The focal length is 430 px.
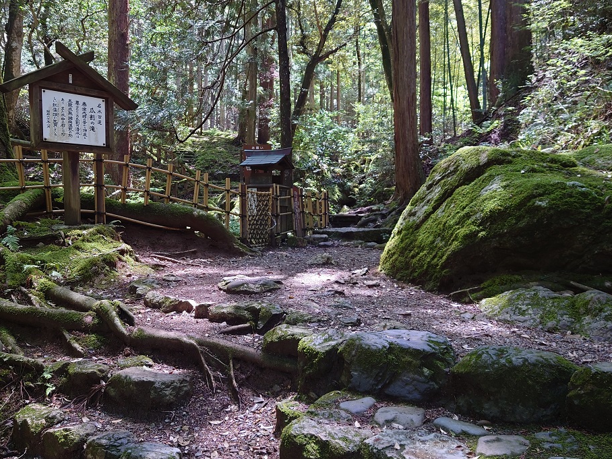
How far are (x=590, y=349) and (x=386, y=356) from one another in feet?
5.18

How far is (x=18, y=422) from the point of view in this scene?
120 inches

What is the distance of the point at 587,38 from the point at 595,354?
29.5 ft

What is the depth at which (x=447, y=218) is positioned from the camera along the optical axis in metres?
5.63

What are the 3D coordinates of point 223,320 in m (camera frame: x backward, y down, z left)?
(-4.39, 0.94, 0.86)

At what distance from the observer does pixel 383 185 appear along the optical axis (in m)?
18.2

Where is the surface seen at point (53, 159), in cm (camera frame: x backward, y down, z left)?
(-675, -116, 417)

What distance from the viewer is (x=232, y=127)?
43.5m

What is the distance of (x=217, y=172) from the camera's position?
20019 mm

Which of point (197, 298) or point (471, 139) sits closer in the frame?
point (197, 298)

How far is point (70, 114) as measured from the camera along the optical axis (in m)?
6.16

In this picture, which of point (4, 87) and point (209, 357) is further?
point (4, 87)

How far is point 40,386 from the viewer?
3.41 metres

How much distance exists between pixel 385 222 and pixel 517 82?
5843mm

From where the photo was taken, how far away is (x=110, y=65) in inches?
479

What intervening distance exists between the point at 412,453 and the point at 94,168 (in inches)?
261

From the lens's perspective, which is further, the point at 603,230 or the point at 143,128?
the point at 143,128

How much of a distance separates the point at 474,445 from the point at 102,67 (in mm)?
21195

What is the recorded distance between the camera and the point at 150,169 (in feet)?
26.2

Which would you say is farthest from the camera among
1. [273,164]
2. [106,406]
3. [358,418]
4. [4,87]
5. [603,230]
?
[273,164]

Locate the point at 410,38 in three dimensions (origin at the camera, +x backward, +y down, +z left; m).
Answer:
(-11.27, -4.87, -2.62)

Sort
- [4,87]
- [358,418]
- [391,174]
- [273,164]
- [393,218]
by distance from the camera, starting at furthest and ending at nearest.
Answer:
1. [391,174]
2. [393,218]
3. [273,164]
4. [4,87]
5. [358,418]

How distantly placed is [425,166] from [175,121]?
8.43 m
